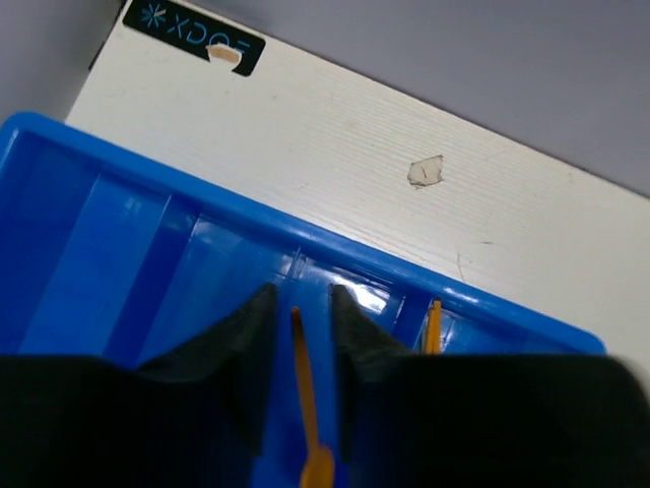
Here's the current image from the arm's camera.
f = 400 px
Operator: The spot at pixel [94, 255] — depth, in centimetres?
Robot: 28.6 centimetres
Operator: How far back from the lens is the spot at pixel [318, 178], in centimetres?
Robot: 29.8 centimetres
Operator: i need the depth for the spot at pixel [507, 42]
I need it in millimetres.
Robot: 221 millimetres
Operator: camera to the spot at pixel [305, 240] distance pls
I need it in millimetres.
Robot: 210 millimetres
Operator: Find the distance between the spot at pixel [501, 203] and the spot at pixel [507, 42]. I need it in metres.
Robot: 0.118 metres
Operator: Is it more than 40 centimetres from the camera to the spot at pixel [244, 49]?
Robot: Nope
